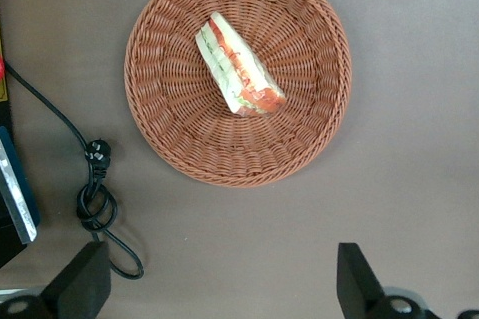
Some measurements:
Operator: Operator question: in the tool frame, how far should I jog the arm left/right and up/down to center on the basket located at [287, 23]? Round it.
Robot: It's 6 centimeters to the right and 13 centimeters up in the gripper's frame.
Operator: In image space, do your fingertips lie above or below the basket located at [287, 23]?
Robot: In the picture, the fingertips are below the basket located at [287, 23].
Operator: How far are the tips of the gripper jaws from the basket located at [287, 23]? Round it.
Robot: It's 41 centimeters.
